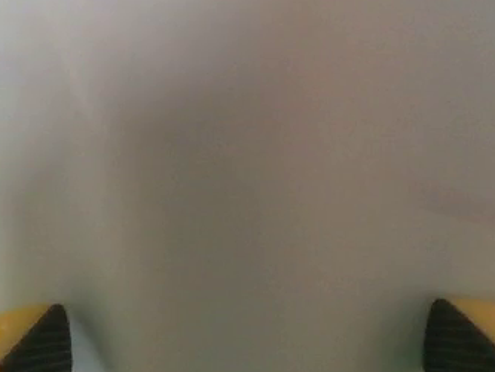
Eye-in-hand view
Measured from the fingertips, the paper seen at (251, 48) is 0.045 metres away.
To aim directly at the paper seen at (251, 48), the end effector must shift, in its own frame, up.
